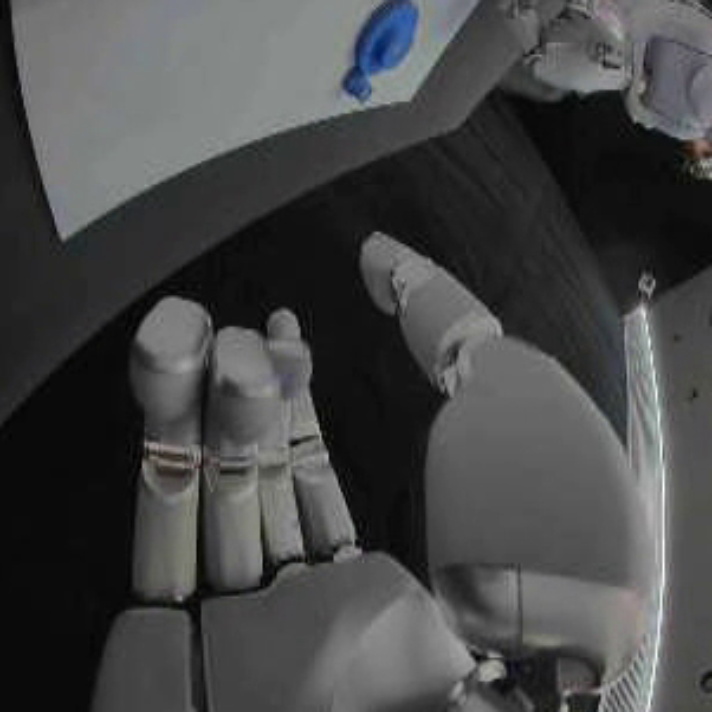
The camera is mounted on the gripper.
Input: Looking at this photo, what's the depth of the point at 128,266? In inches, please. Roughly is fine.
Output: 8 inches
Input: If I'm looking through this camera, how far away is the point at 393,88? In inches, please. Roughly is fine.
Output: 12 inches
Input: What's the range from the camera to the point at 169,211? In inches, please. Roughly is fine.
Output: 8 inches
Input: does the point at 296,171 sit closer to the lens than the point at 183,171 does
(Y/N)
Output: N
